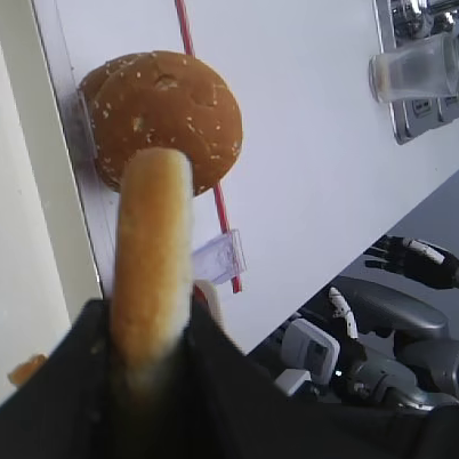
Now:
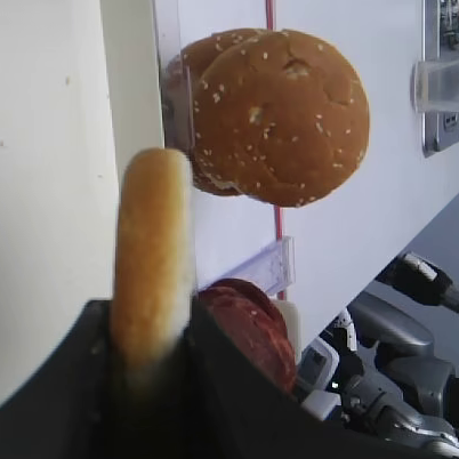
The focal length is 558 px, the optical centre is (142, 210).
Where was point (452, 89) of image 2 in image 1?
[411, 77]
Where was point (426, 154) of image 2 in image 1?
[400, 142]
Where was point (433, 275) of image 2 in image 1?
[440, 259]
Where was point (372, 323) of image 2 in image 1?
[382, 312]
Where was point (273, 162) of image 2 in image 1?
hidden
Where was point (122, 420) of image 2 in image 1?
on the gripper
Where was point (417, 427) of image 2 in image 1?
[420, 404]
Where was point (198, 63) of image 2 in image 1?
[93, 88]
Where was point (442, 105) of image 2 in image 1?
[403, 93]
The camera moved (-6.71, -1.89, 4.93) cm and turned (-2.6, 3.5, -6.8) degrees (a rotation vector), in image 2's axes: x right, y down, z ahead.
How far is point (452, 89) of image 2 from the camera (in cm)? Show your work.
Match in image 1: (411, 77)
Lens distortion: small
With the camera's turn undone = (411, 77) rotated by (2.6, -3.5, 6.8) degrees = (388, 85)
Shift in x = 388 - 452 = -64 px
Pixels from centre = 388 - 142 = 246 px
Depth = (focal length * move right - pixels from centre * move ahead) / shift = (558 * (-6.71) - 246 * 4.93) / (-64) = (-3744.18 - 1212.78) / (-64) = -4956.96 / (-64) = 77.5 cm
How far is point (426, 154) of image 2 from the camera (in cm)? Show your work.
Match in image 1: (400, 142)
Lens distortion: small
With the camera's turn undone = (400, 142) rotated by (2.6, -3.5, 6.8) degrees = (369, 147)
Shift in x = 369 - 426 = -57 px
Pixels from centre = 369 - 142 = 227 px
Depth = (focal length * move right - pixels from centre * move ahead) / shift = (558 * (-6.71) - 227 * 4.93) / (-57) = (-3744.18 - 1119.11) / (-57) = -4863.29 / (-57) = 85.3 cm
